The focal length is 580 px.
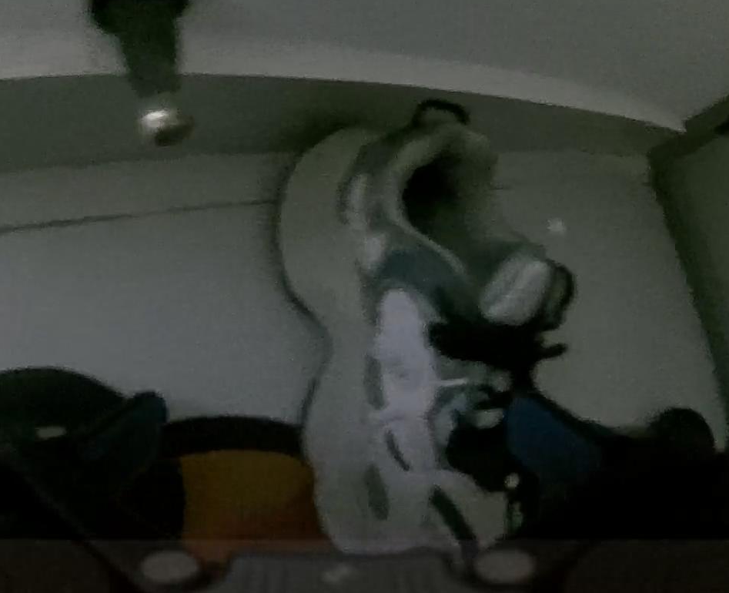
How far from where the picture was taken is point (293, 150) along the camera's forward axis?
1.208 feet

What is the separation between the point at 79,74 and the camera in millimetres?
219

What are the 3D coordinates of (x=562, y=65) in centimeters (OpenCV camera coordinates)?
(16.0, -18.2, 41.0)

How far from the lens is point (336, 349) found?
12.05 inches

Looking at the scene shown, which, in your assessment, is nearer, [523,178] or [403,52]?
[403,52]

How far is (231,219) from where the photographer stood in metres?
0.33

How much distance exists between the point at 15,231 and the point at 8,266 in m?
0.02

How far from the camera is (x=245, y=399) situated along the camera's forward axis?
0.30 m

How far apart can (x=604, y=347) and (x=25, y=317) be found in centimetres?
48.0

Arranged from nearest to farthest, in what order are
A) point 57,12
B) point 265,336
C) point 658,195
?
point 57,12 < point 265,336 < point 658,195

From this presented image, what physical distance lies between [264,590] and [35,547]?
1.25 inches

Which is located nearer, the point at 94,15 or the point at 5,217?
the point at 94,15

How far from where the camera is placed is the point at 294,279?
12.64 inches

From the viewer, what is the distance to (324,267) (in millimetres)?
315

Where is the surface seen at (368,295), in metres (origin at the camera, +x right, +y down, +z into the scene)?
(0.002, -0.001, 0.290)

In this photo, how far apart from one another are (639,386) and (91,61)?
1.817ft

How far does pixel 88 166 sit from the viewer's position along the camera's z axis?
28.6 cm

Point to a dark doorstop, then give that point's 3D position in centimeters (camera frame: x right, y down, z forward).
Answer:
(146, 60), at (-8.5, -9.2, 19.8)
